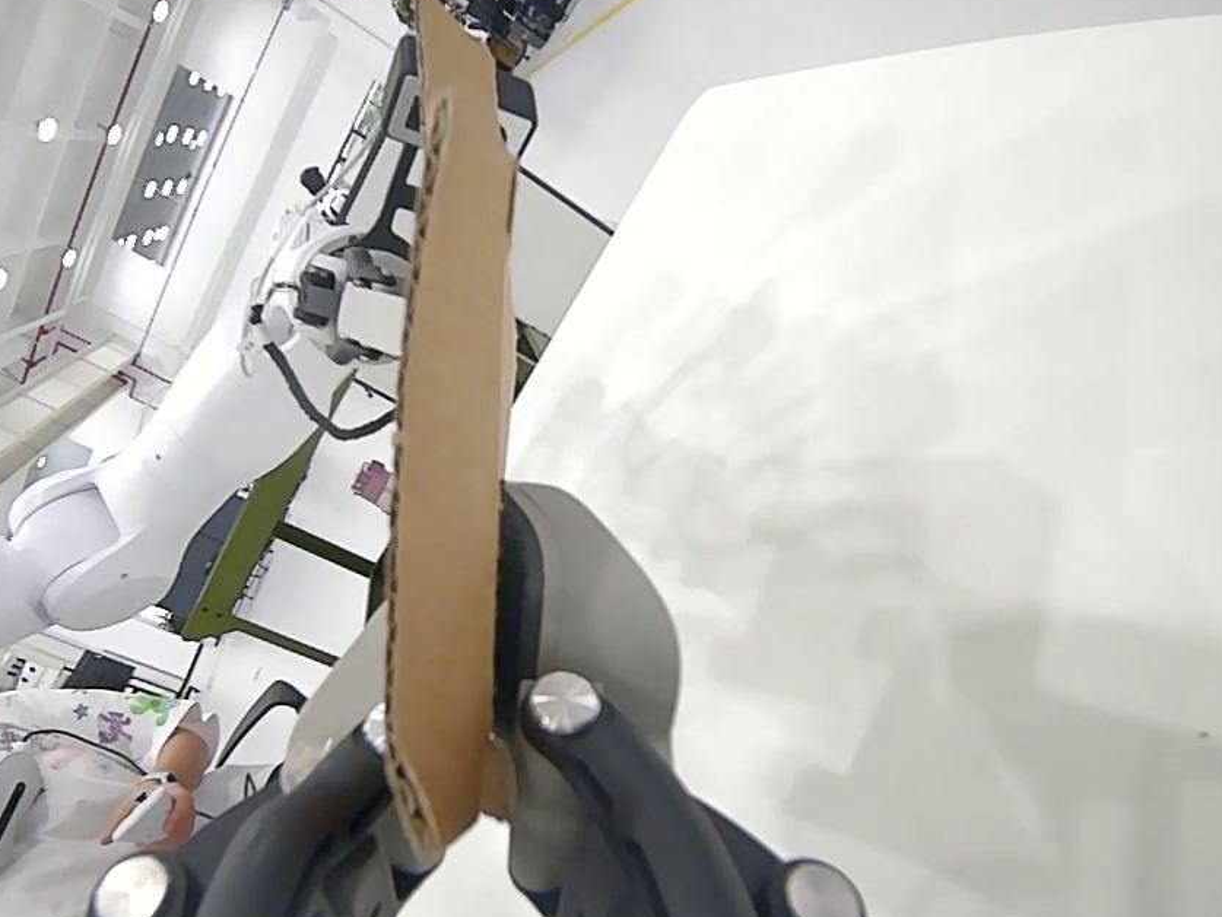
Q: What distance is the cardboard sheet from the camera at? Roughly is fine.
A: Roughly 3 inches from the viewpoint.
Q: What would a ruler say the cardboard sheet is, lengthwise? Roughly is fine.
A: Around 4 inches, longest side.
